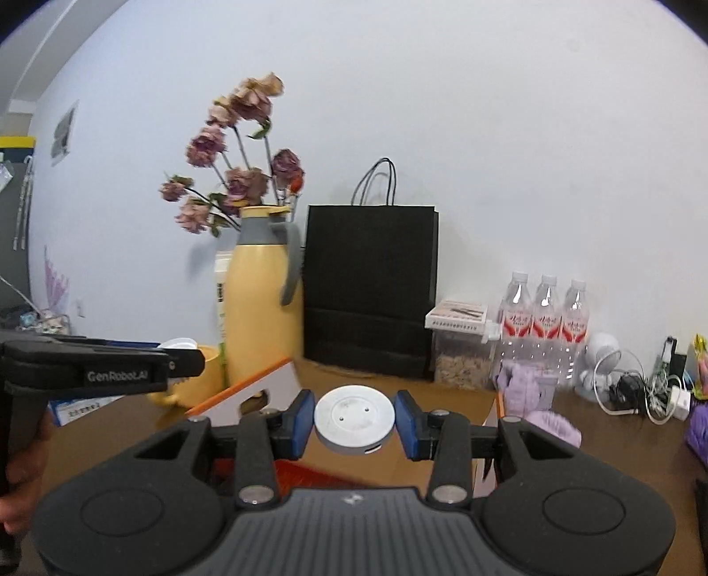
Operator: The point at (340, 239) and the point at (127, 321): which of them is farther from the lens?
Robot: I'd go with the point at (127, 321).
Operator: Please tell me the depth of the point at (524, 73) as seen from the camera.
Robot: The camera is 48.1 centimeters from the point at (524, 73).
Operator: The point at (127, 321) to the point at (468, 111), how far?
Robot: My estimate is 129.9 centimeters.
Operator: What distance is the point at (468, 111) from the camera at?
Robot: Estimated at 55.0 centimeters.
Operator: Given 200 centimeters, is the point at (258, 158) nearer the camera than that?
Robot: yes
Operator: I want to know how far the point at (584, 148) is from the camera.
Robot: Somewhere near 48.1 centimeters.
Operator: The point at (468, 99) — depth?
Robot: It's roughly 54.3 centimeters from the lens.
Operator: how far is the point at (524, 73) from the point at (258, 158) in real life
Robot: approx 65.9 centimeters
